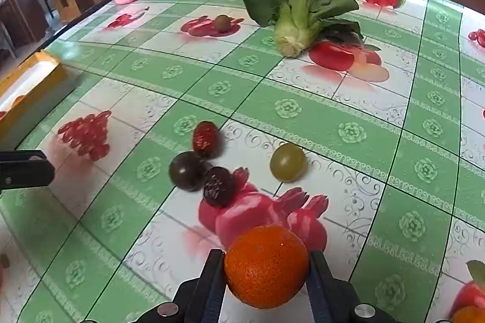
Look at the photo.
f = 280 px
Query: Please tell me whether the orange at pixel (266, 262) or the leafy green vegetable at pixel (301, 8) is farther from the camera.
Result: Looks like the leafy green vegetable.
Query: How broad is the orange at pixel (266, 262), in cm? Round it.
Result: Looks like 3 centimeters.
